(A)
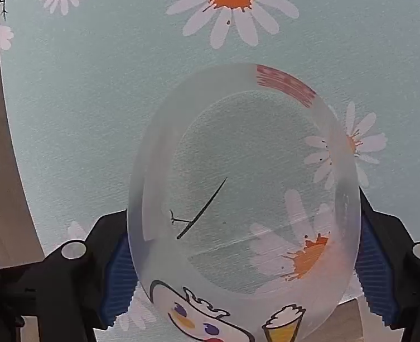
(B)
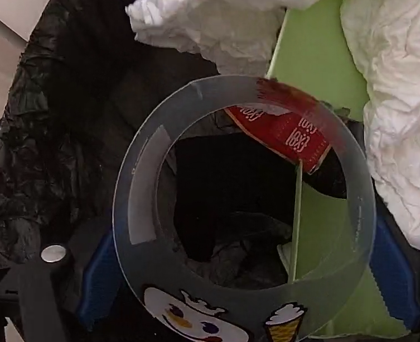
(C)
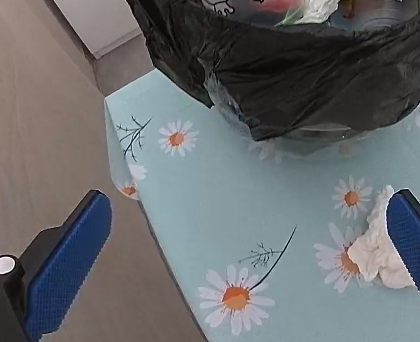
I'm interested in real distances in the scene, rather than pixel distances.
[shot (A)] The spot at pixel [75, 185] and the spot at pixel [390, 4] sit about 0.181 m from each other.
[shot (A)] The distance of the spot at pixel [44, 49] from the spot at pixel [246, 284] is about 0.163 m.
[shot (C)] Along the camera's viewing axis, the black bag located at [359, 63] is 0.134 m out.
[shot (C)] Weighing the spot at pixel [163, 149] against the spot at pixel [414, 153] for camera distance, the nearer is the spot at pixel [414, 153].
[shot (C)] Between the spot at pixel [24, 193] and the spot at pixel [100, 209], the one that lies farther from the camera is the spot at pixel [24, 193].
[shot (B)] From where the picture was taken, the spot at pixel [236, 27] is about 0.092 m away.
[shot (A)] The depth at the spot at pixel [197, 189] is 0.156 m.
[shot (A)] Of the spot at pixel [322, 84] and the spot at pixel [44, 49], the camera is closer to the spot at pixel [322, 84].
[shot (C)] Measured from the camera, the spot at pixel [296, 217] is 0.290 m away.
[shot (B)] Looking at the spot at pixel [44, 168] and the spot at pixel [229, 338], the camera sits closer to the spot at pixel [229, 338].
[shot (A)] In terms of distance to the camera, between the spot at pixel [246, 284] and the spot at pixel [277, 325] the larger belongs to the spot at pixel [246, 284].
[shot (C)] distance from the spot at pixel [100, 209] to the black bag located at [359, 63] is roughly 0.119 m
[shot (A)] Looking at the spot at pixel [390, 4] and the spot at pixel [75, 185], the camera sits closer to the spot at pixel [390, 4].
